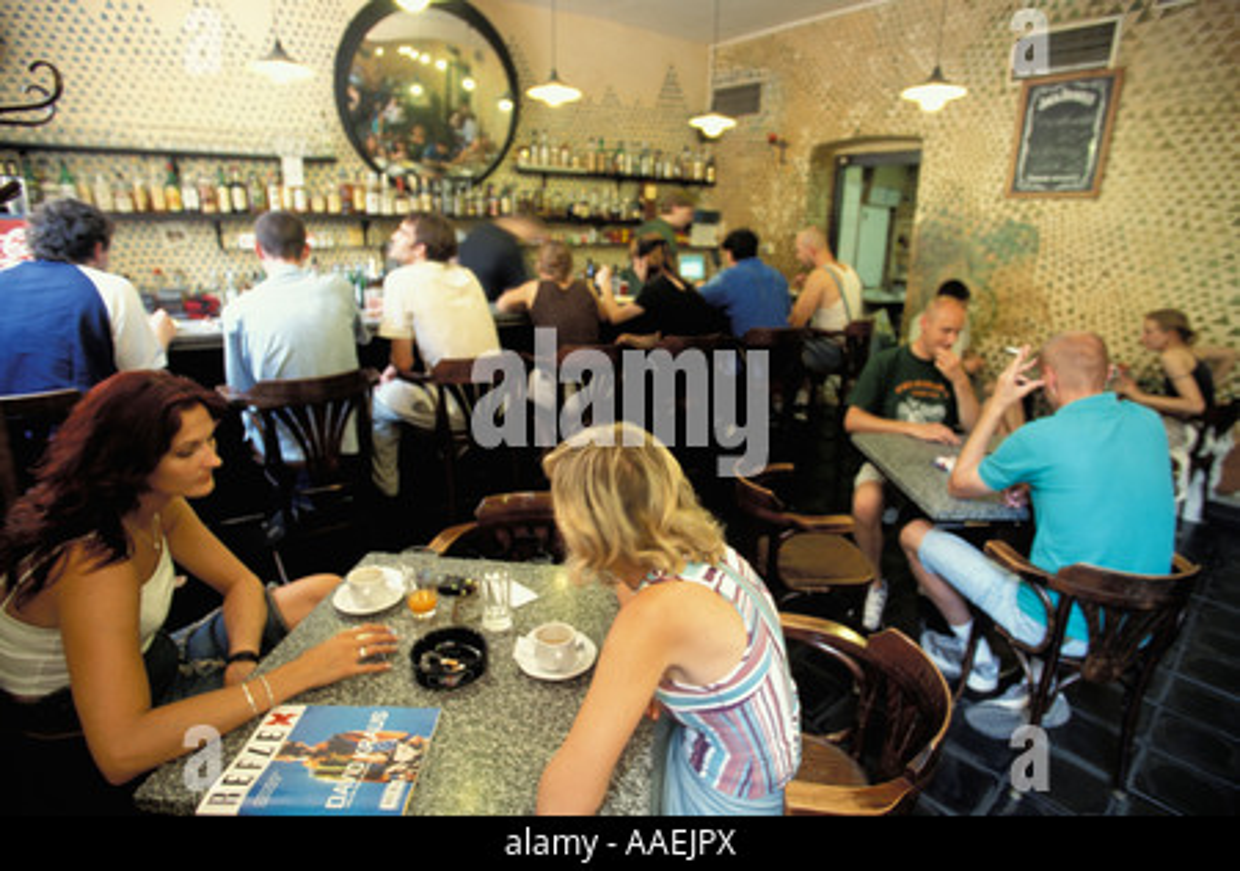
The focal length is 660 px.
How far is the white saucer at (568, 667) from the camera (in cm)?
130.1
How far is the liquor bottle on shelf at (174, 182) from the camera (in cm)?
497.7
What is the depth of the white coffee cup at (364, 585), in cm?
152.7
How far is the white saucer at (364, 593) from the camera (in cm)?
150.7
